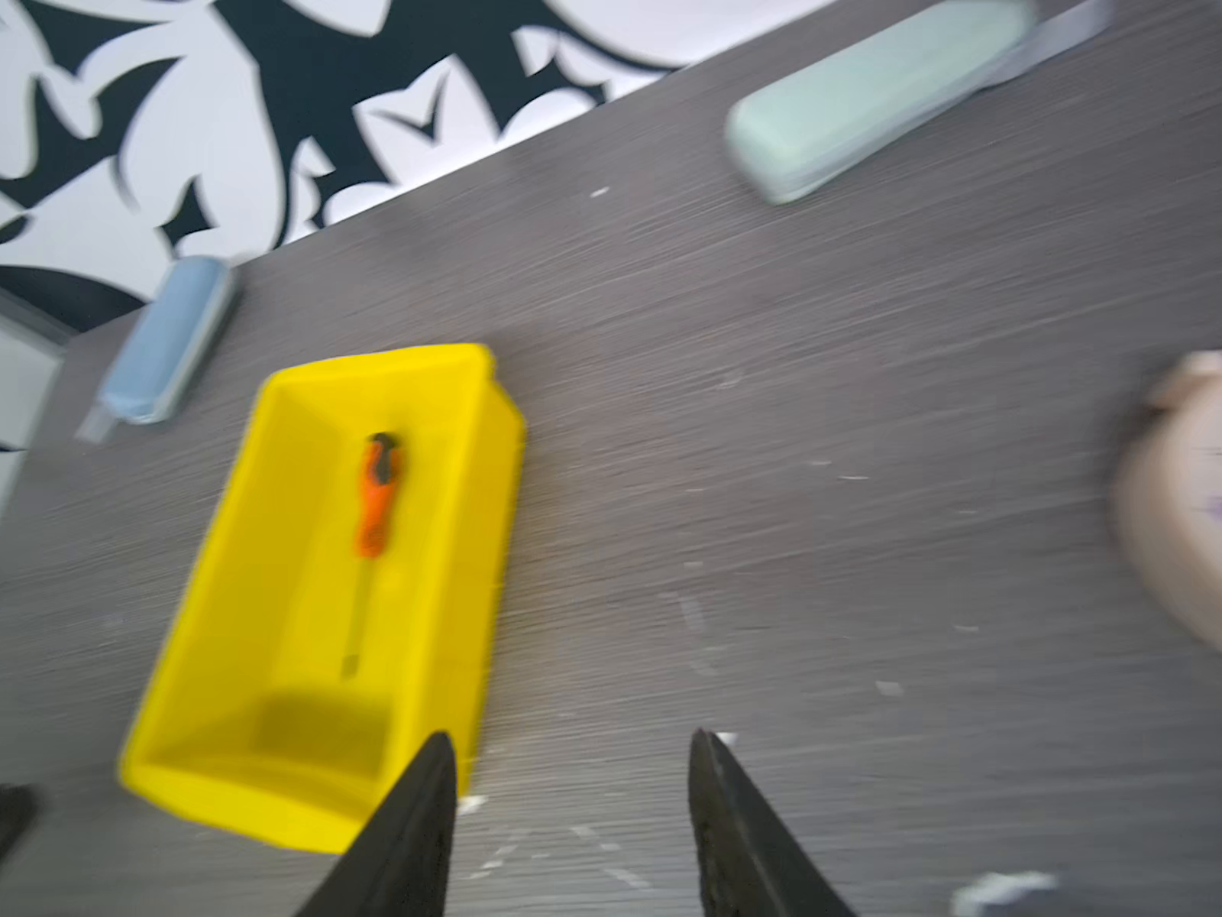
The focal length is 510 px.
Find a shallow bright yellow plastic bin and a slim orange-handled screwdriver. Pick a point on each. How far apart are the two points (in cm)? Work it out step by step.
Shallow bright yellow plastic bin: pixel (271, 750), depth ≈ 32.1 cm
Slim orange-handled screwdriver: pixel (383, 450), depth ≈ 34.8 cm
Offset across the image ≈ 18.6 cm
Depth offset = 34.8 - 32.1 = 2.7 cm
Distance = √(offset across the image² + depth offset²) = √(18.6² + 2.7²) = 18.8 cm
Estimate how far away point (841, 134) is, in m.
0.317
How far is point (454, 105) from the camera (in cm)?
49.5
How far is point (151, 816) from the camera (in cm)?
34.9
